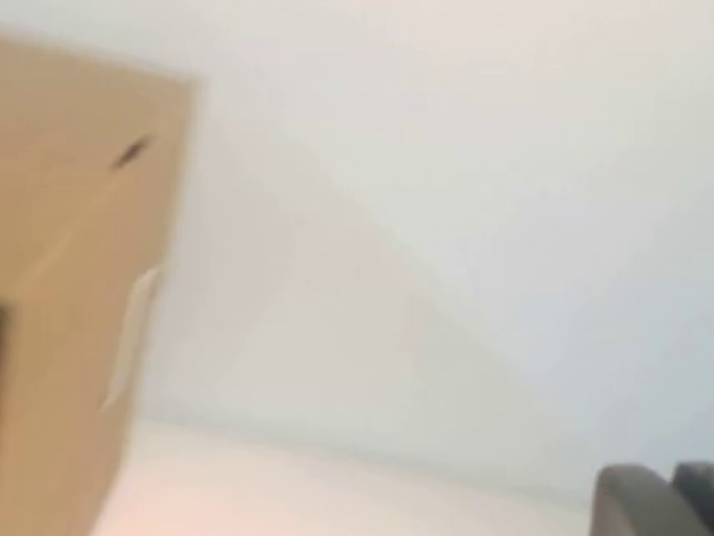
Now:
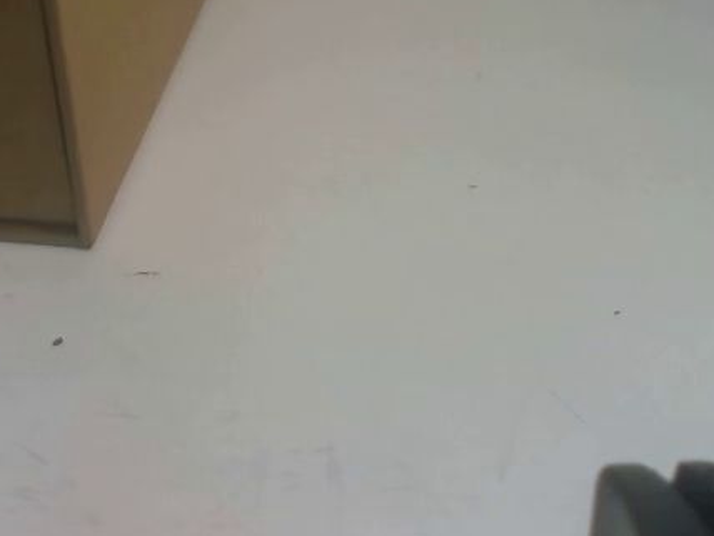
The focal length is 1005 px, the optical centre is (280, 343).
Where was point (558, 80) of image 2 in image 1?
out of view
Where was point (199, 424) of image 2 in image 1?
out of view
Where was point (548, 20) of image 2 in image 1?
out of view
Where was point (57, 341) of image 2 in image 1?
out of view
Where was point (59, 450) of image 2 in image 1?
out of view
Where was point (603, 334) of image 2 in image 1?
out of view
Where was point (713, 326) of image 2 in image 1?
out of view
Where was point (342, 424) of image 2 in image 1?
out of view
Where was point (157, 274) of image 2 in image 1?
out of view
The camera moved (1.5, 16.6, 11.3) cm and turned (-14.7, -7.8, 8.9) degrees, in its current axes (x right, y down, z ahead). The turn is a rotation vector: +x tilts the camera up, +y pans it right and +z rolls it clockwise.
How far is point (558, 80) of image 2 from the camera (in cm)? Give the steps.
Match in image 1: out of view, so can't triangulate
Depth by eye ≈ 48.4 cm
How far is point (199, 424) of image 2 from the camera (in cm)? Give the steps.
Match in image 1: out of view, so can't triangulate
Depth by eye ≈ 31.5 cm
